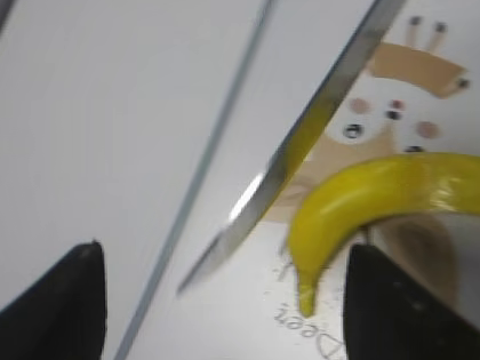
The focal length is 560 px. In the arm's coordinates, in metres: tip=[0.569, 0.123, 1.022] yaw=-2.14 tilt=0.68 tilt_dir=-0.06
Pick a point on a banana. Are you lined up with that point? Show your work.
Banana: at (372, 191)
Spot straight below the gripper: (366, 275)
Offset right in the image: about 0.009 m
Offset up in the image: about 0.047 m
Image right, in the arm's axes = (cos(yaw), sin(yaw)) = (cos(-2.14), sin(-2.14)) = (-0.539, -0.842)
Image up, in the arm's axes = (-sin(yaw), cos(yaw)) = (0.842, -0.539)
Move = offset right * image right + offset up * image up = 0.009 * (-0.539, -0.842) + 0.047 * (0.842, -0.539) = (0.035, -0.033) m
Goal = tip + move = (0.569, 0.123) + (0.035, -0.033) = (0.604, 0.090) m
Length of the move = sqrt(0.035^2 + (-0.033)^2) = 0.048 m
Lined up (within 0.02 m)? 0.048 >= 0.02, so no
